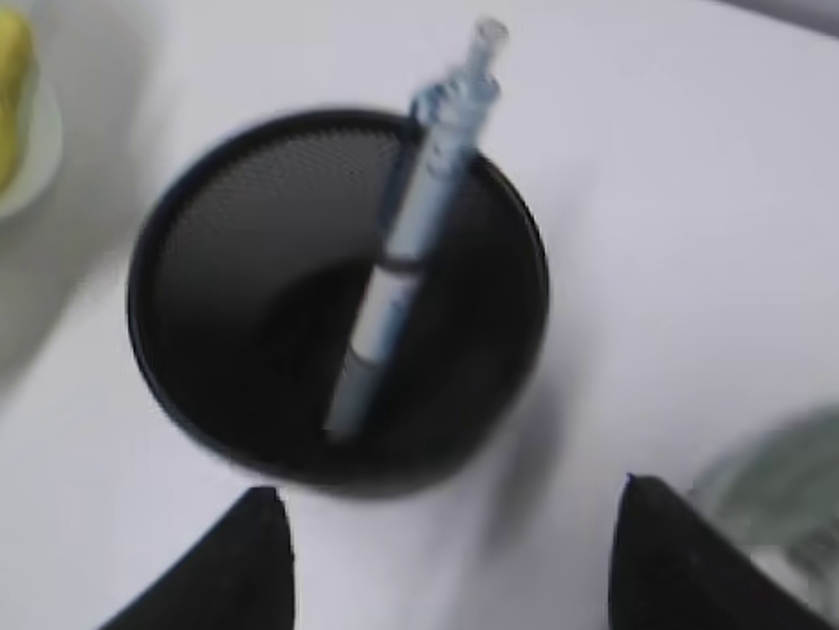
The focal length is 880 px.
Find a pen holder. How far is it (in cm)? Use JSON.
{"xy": [255, 257], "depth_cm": 19.9}
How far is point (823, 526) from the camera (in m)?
0.226
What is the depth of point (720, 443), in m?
0.257
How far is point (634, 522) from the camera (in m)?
0.108
